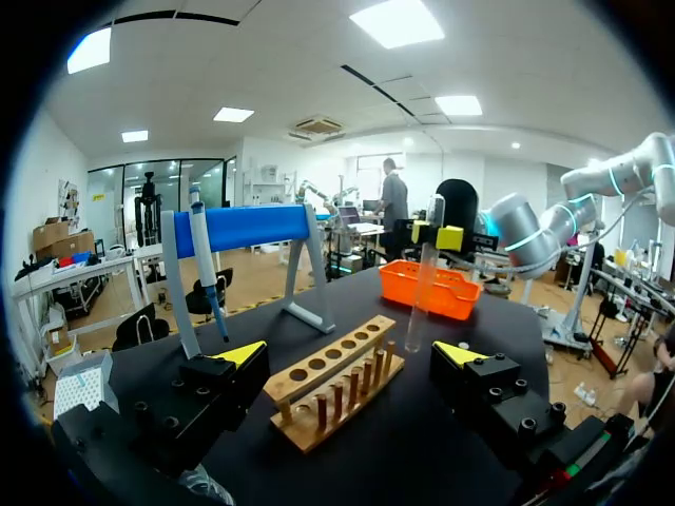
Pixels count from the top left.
i need the depth for the spot at pixel (x=450, y=97)
1: 3.1 m
2: 4.6 m
3: 2.1 m
4: 1.4 m
-> 3
how far the spot at pixel (x=493, y=104) from the spot at pixel (x=450, y=97)
1: 0.3 m
2: 2.6 m
3: 1.3 m
4: 0.6 m
-> 4
Work out how far the spot at pixel (x=493, y=104) is from the camera's viewpoint.
1: 2.8 m
2: 3.9 m
3: 2.0 m
-> 3
Measure the spot at pixel (x=262, y=291) to the spot at pixel (x=289, y=286), straight line.
1: 2.2 m
2: 1.0 m
-> 1
Which one is more distant from the lens: the spot at pixel (x=421, y=153) or the spot at pixel (x=249, y=315)?
1: the spot at pixel (x=421, y=153)
2: the spot at pixel (x=249, y=315)
-> 1
